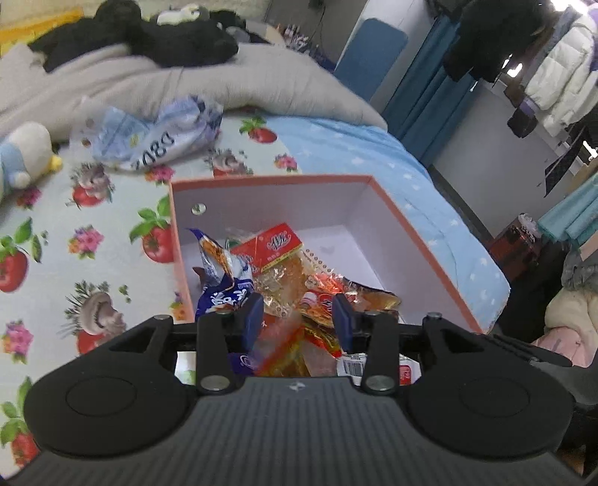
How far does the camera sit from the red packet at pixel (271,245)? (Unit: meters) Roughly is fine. ~0.39 m
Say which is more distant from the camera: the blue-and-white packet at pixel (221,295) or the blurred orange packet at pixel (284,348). the blurred orange packet
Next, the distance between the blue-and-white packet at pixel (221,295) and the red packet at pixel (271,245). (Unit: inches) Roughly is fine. ~6 in
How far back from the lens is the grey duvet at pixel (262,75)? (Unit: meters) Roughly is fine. ~0.65 m
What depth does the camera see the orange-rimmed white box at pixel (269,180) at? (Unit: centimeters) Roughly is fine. ~35 cm
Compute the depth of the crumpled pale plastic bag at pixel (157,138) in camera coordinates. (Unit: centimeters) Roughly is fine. ~41 cm
